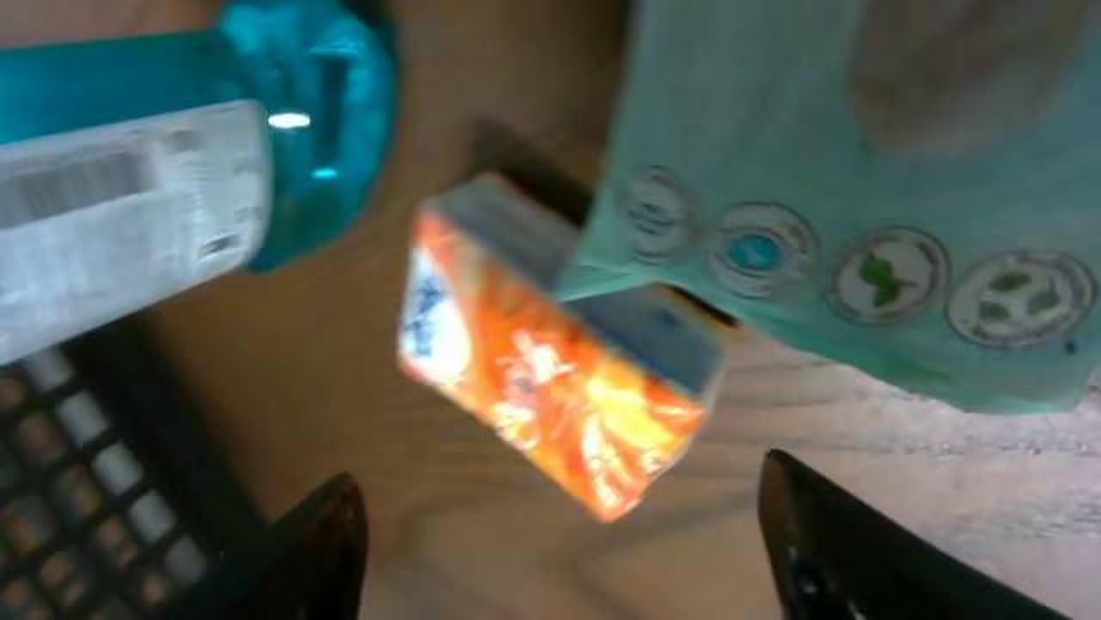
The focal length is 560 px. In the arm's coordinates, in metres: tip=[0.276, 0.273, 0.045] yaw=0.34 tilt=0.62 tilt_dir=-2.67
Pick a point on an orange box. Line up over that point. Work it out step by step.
Orange box: pixel (559, 360)
Where the gripper would land: (622, 426)
Gap right in the image: about -0.015 m
Gap up in the image: about 0.012 m
Image right, in the arm's axes = (cos(yaw), sin(yaw)) = (cos(0.34), sin(0.34)) = (0.943, 0.333)
Image up, in the arm's axes = (-sin(yaw), cos(yaw)) = (-0.333, 0.943)
Move = gap right * image right + gap up * image up = -0.015 * (0.943, 0.333) + 0.012 * (-0.333, 0.943) = (-0.018, 0.006) m
Goal = tip + move = (0.276, 0.273) + (-0.018, 0.006) = (0.258, 0.279) m
Distance to move = sqrt((-0.018)^2 + 0.006^2) = 0.019 m
Already lined up (within 0.02 m)? 0.019 < 0.02, so yes
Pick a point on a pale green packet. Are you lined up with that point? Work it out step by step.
Pale green packet: pixel (826, 173)
Where the gripper would land: (622, 426)
Gap right in the image: about 0.027 m
Gap up in the image: about 0.059 m
Image right, in the arm's axes = (cos(yaw), sin(yaw)) = (cos(0.34), sin(0.34)) = (0.943, 0.333)
Image up, in the arm's axes = (-sin(yaw), cos(yaw)) = (-0.333, 0.943)
Move = gap right * image right + gap up * image up = 0.027 * (0.943, 0.333) + 0.059 * (-0.333, 0.943) = (0.006, 0.065) m
Goal = tip + move = (0.276, 0.273) + (0.006, 0.065) = (0.282, 0.338) m
Distance to move = sqrt(0.006^2 + 0.065^2) = 0.065 m
Lined up (within 0.02 m)? 0.065 >= 0.02, so no
